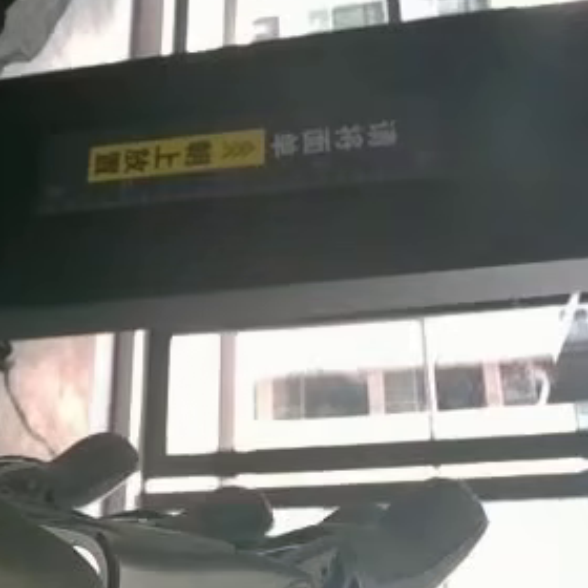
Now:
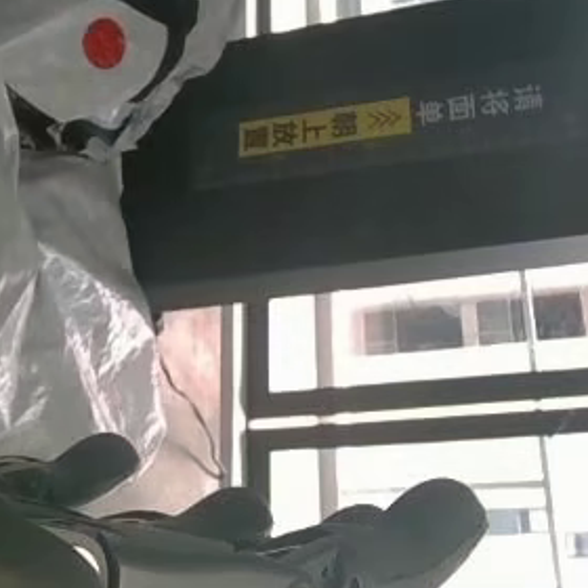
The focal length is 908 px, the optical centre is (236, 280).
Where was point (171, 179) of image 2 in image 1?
[17, 204]
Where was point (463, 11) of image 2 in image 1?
[330, 45]
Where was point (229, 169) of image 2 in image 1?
[78, 193]
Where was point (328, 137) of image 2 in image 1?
[180, 165]
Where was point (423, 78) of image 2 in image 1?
[283, 110]
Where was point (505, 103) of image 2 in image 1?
[359, 138]
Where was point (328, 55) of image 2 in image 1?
[189, 83]
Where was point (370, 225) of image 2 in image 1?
[217, 256]
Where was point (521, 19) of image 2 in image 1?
[390, 55]
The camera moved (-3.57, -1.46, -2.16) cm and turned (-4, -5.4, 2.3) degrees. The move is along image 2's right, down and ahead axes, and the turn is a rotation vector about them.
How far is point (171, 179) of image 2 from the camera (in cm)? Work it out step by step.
In image 1: (17, 204)
Lens distortion: small
Corrected for the turn = (17, 204) rotated by (4, 5.4, -2.3) degrees = (100, 149)
Disparity in x = 100 - 171 = -71 px
Pixels from centre = 100 - 236 = -136 px
Depth = (focal length * move right - pixels from centre * move ahead) / disparity = (908 * (-3.57) - (-136) * (-2.16)) / (-71) = (-3241.56 - 293.76) / (-71) = -3535.32 / (-71) = 49.8 cm
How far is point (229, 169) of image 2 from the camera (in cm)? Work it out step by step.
In image 1: (78, 193)
Lens distortion: small
Corrected for the turn = (78, 193) rotated by (4, 5.4, -2.3) degrees = (159, 135)
Disparity in x = 159 - 229 = -70 px
Pixels from centre = 159 - 236 = -77 px
Depth = (focal length * move right - pixels from centre * move ahead) / disparity = (908 * (-3.57) - (-77) * (-2.16)) / (-70) = (-3241.56 - 166.32) / (-70) = -3407.88 / (-70) = 48.7 cm
